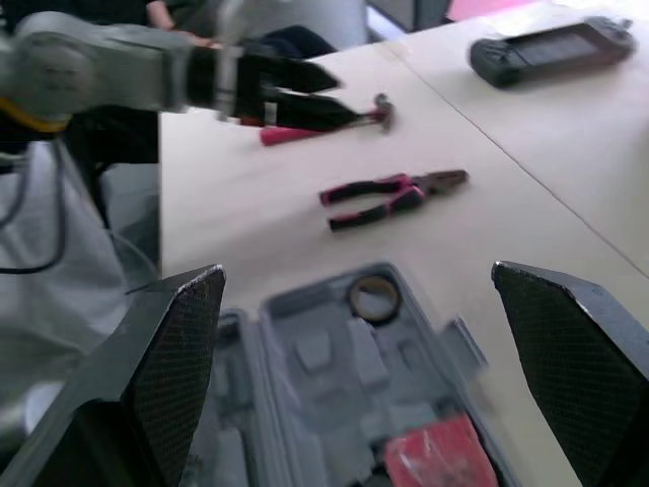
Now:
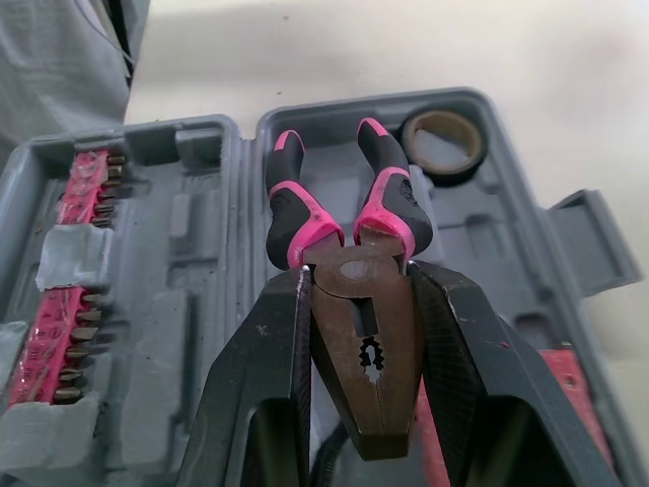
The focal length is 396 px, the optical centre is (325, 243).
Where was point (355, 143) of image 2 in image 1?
[319, 308]
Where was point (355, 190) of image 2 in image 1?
[327, 340]
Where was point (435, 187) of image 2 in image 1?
[374, 328]
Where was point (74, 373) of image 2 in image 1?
out of view
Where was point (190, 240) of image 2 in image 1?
[230, 396]
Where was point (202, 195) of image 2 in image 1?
[231, 363]
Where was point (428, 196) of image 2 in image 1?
[371, 336]
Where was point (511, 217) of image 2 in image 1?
[423, 339]
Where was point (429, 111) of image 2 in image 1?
[363, 279]
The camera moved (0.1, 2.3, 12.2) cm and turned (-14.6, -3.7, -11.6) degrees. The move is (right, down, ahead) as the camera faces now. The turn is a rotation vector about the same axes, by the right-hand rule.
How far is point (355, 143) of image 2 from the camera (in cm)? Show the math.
Match in image 1: (319, 308)
Lens distortion: small
Without the rotation = (319, 308) rotated by (14.6, 3.7, 11.6) degrees = (342, 207)
Disparity in y = 207 - 143 = 64 px
Pixels from centre = 207 - 243 = -36 px
Depth = (focal length * move down - pixels from centre * move ahead) / disparity = (396 * 2.3 - (-36) * 12.2) / 64 = (910.8 - (-439.2)) / 64 = 1350 / 64 = 21.1 cm
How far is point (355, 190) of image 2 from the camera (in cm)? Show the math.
Match in image 1: (327, 340)
Lens distortion: small
Without the rotation = (327, 340) rotated by (14.6, 3.7, 11.6) degrees = (343, 239)
Disparity in y = 239 - 190 = 49 px
Pixels from centre = 239 - 243 = -4 px
Depth = (focal length * move down - pixels from centre * move ahead) / disparity = (396 * 2.3 - (-4) * 12.2) / 49 = (910.8 - (-48.8)) / 49 = 959.6 / 49 = 19.6 cm
